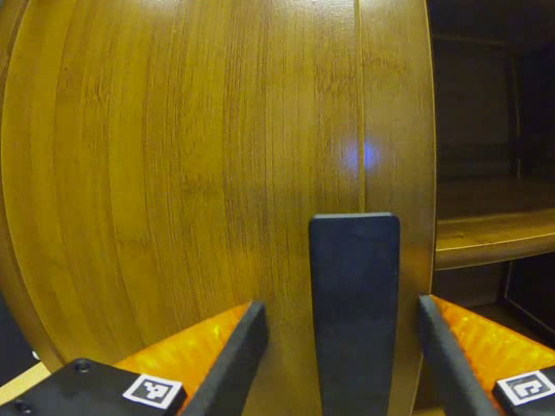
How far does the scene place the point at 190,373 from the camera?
0.309ft

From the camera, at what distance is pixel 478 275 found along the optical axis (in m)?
0.528

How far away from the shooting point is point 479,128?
45.5 centimetres

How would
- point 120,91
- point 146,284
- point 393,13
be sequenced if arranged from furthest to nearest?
point 146,284
point 120,91
point 393,13

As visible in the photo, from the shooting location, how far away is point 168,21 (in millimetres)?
133

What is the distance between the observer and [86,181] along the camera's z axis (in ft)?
0.508

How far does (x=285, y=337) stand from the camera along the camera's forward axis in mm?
162

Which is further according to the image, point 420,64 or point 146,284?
point 146,284

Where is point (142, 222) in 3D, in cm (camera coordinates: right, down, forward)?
(-6.7, 1.0, 15.6)

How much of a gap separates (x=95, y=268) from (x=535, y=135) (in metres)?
0.564

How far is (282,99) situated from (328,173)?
0.042 metres

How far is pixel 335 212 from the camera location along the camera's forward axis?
145 mm

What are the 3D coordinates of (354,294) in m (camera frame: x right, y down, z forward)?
(0.026, 0.036, 0.115)

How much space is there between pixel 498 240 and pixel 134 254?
0.640 ft

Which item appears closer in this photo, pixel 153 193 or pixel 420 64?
pixel 420 64

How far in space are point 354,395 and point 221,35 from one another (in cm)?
19.2

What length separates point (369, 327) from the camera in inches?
4.62

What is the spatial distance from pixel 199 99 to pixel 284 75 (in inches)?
1.58

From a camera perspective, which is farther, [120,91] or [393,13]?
[120,91]

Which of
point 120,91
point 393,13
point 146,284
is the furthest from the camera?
point 146,284

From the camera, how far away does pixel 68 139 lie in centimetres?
15.1

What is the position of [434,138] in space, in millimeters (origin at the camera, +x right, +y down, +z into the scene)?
(70, -34, 133)

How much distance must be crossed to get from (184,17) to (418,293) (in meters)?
0.189
